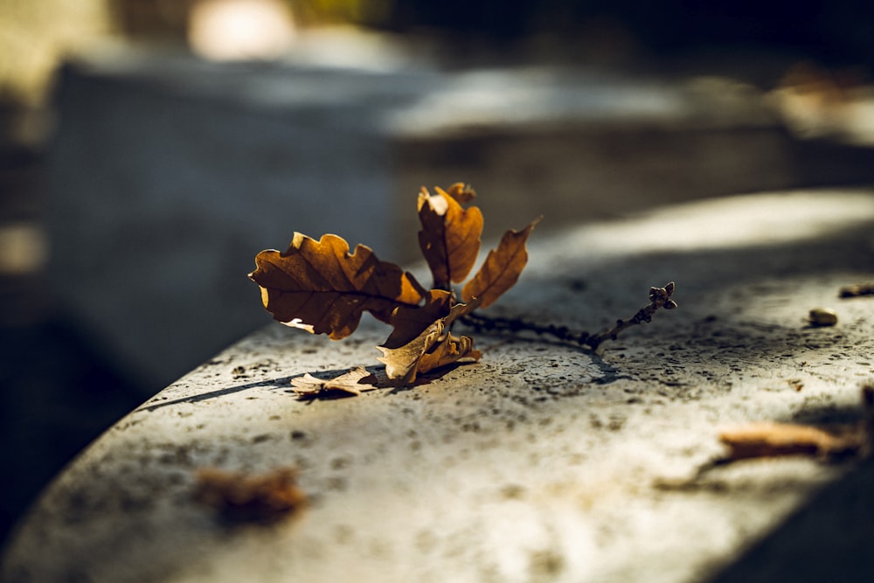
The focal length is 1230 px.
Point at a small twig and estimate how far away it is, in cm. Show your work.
Pixel: (572, 336)
Edge pixels: (461, 322), (675, 306)
Size in pixels = √((675 − 461)² + (322 − 306)²) = 215 px
Actual size ≈ 7.7 cm
Distance = focal length × actual size ÷ size in pixels = 1230 × 7.7 ÷ 215 = 44.1 cm
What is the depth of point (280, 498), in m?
0.333
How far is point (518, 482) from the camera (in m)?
0.345
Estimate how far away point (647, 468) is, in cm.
34.9
